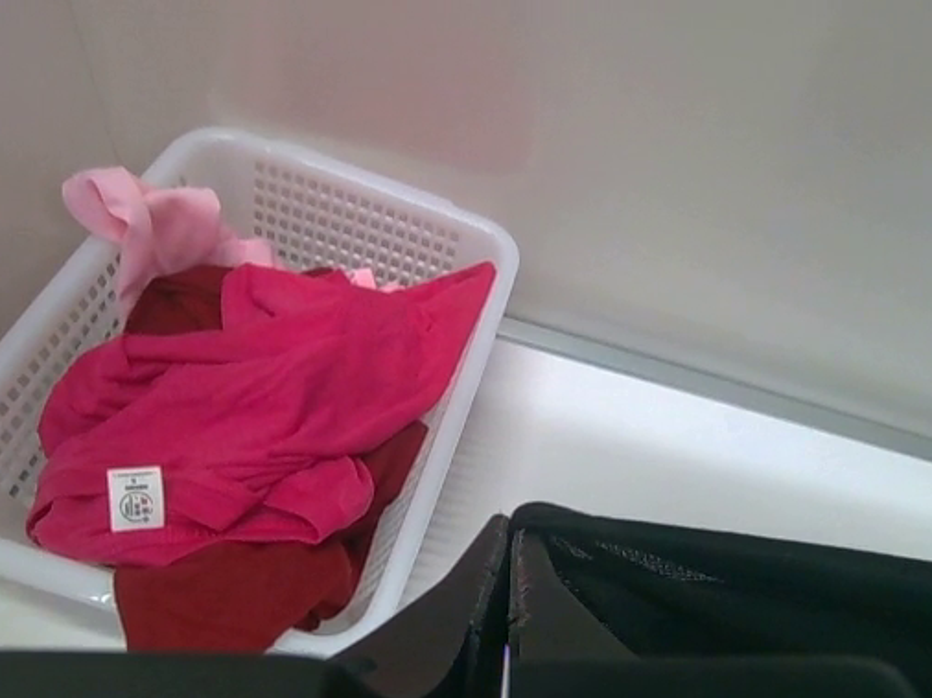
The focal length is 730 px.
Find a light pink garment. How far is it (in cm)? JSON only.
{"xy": [153, 218], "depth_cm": 46.6}
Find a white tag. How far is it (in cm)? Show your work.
Location: (137, 498)
Edges: (134, 469), (137, 529)
Span in pixels = √((137 - 134)² + (529 - 469)²) = 60 px
Actual span ≈ 3.2 cm
Distance from the camera = focal length · actual span / span in pixels = 730 · 3.2 / 60 = 38.9 cm
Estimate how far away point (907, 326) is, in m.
0.592
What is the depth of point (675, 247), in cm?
56.2
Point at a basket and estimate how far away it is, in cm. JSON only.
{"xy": [448, 238], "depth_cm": 55.2}
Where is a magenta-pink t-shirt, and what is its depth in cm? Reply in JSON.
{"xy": [266, 404], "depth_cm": 44.7}
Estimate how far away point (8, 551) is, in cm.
35.9
